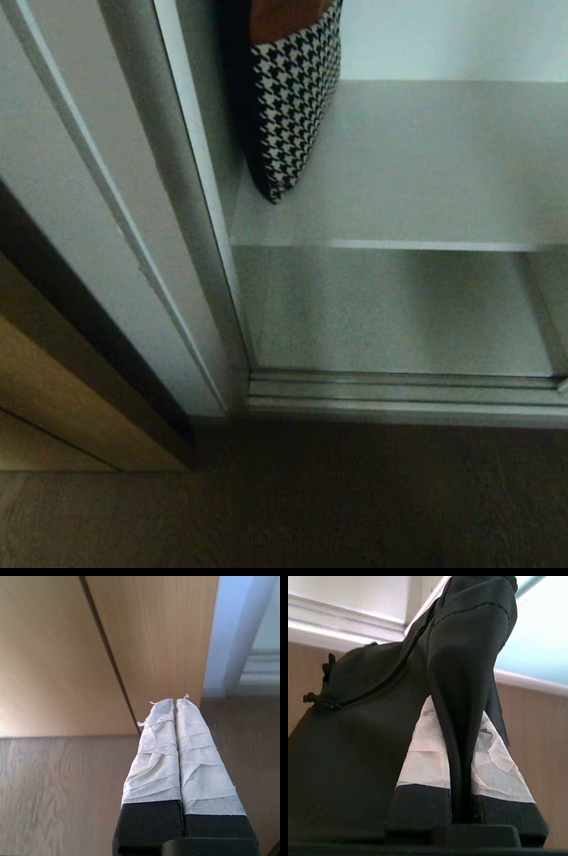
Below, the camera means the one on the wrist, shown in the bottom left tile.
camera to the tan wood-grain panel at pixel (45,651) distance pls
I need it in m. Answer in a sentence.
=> The range from the camera to the tan wood-grain panel at pixel (45,651) is 0.437 m.
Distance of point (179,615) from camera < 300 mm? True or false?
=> false
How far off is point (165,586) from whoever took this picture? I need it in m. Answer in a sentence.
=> The z-distance from the camera to point (165,586) is 0.320 m.
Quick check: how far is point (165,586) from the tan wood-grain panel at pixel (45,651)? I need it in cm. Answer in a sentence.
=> The tan wood-grain panel at pixel (45,651) lies at a distance from point (165,586) of about 22.0 cm.
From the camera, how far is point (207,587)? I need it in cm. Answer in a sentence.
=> The camera sees point (207,587) at a depth of 31.8 cm.
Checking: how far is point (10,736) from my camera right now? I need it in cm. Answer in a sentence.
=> Point (10,736) sits 80.9 cm from the camera.
